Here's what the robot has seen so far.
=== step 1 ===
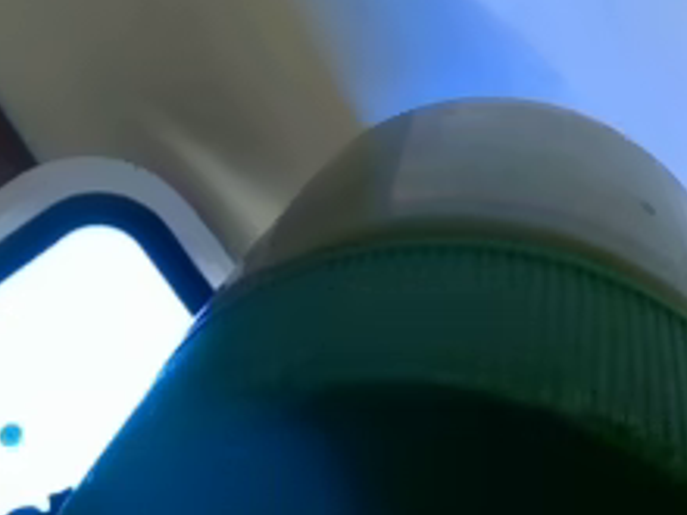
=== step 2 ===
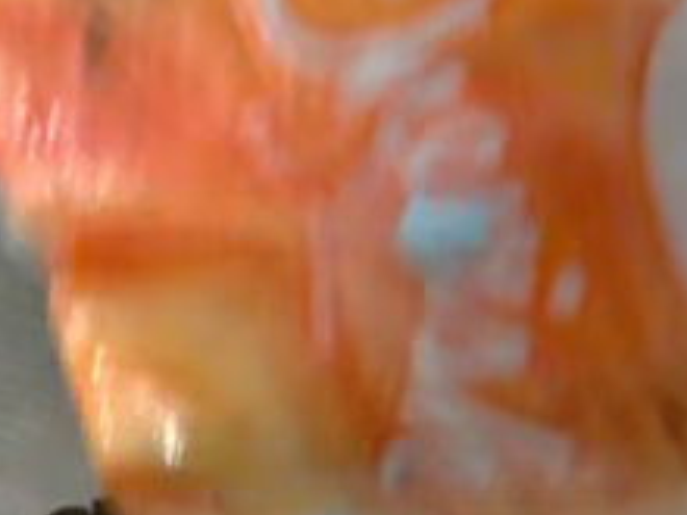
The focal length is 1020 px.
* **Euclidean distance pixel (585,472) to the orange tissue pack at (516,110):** 3 centimetres
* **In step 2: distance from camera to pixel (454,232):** 8 centimetres
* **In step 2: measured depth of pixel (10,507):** 12 centimetres
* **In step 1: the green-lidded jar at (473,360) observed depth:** 7 centimetres
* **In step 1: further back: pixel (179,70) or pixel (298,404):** pixel (179,70)
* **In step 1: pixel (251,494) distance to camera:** 7 centimetres
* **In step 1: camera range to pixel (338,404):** 7 centimetres
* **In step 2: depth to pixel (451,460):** 8 centimetres
